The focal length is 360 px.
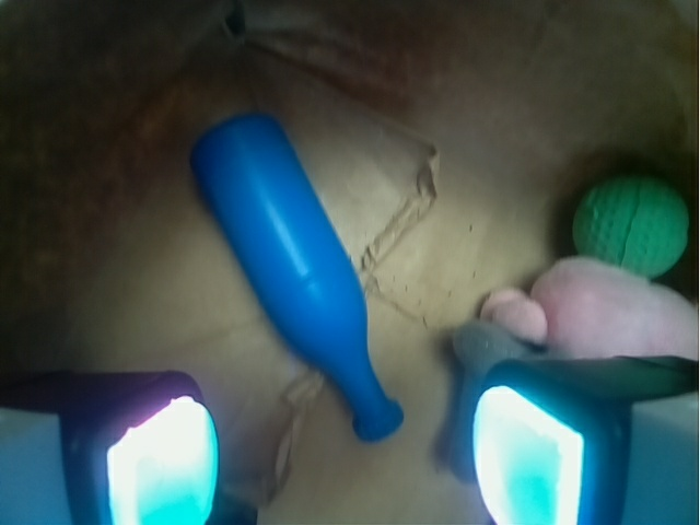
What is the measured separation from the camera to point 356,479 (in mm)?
130

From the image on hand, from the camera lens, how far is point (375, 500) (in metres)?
0.129

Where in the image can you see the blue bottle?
(286, 258)

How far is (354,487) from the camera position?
0.130 meters
